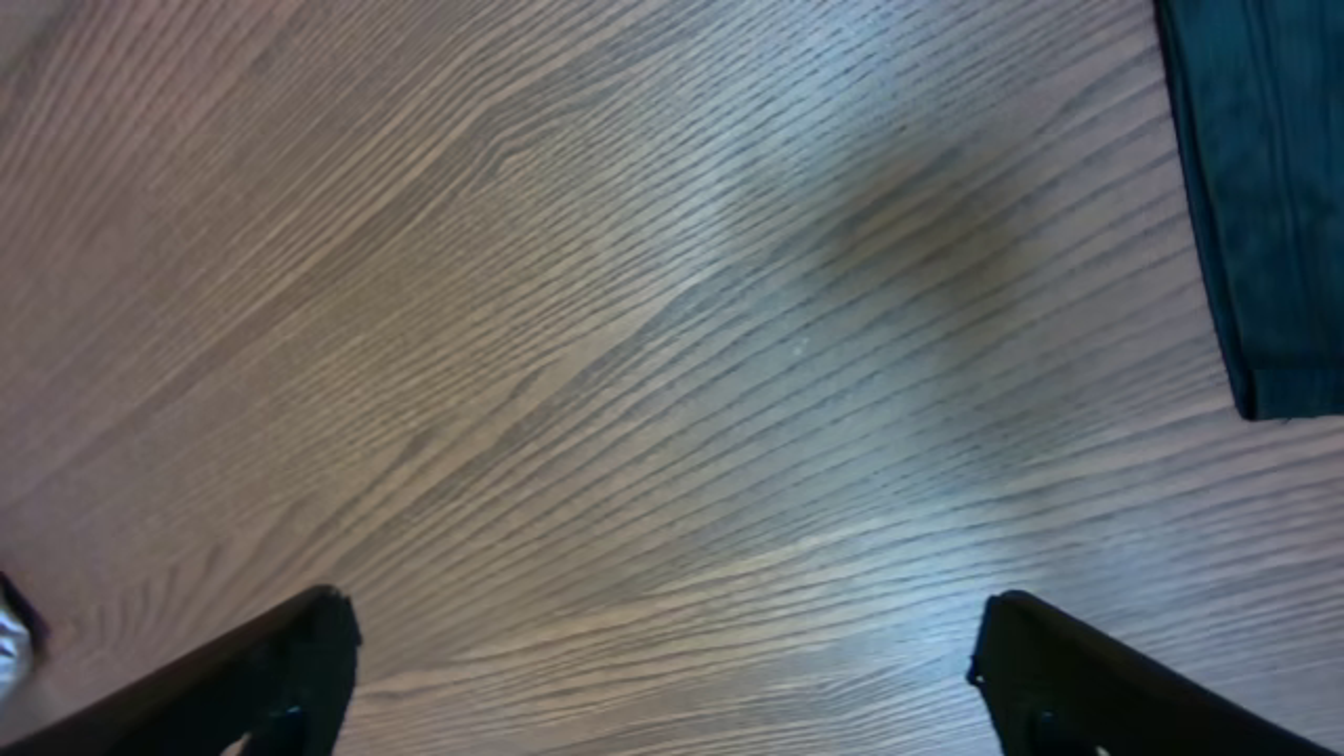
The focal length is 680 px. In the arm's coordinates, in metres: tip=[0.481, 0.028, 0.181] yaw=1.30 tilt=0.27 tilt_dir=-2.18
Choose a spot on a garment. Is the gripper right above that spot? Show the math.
Garment: pixel (1252, 51)
Where the gripper would land: (792, 310)
Error right in the image ≈ 0.128 m
Error up in the image ≈ 0.088 m
Image right, in the arm's axes = (cos(yaw), sin(yaw)) = (cos(1.30), sin(1.30)) = (0.267, 0.964)
Image up, in the arm's axes = (-sin(yaw), cos(yaw)) = (-0.964, 0.267)
Move = error right × image right + error up × image up = 0.128 × (0.267, 0.964) + 0.088 × (-0.964, 0.267) = (-0.051, 0.147) m
Goal = tip + move = (0.481, 0.028) + (-0.051, 0.147) = (0.430, 0.175) m
Length of the move = √((-0.051)² + 0.147²) = 0.156 m
Lined up (within 0.02 m)? 0.156 ≥ 0.02, so no
